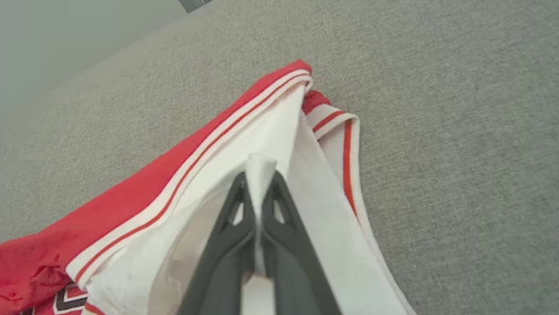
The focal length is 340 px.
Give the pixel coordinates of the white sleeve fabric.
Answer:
(260,169)

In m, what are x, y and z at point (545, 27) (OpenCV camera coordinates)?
(0.130, -0.064, 0.176)

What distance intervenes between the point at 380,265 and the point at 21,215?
0.284 meters

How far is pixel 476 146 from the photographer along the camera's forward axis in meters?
0.155

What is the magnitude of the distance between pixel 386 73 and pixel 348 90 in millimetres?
22

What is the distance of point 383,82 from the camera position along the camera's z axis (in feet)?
0.633

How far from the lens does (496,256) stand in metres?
0.132

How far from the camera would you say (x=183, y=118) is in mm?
245

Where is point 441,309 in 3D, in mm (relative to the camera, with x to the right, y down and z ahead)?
(58, 55, 129)

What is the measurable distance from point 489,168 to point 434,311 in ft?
0.205

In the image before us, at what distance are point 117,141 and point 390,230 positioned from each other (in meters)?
0.218

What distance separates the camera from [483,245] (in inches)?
5.31

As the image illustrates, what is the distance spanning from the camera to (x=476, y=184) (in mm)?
147

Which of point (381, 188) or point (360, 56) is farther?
point (360, 56)

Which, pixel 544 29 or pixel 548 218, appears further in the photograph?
pixel 544 29

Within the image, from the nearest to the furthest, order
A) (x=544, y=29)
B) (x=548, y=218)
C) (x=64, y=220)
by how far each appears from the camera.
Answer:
(x=548, y=218)
(x=544, y=29)
(x=64, y=220)

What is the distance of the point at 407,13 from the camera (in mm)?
217

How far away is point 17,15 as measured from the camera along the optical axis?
1.934 ft
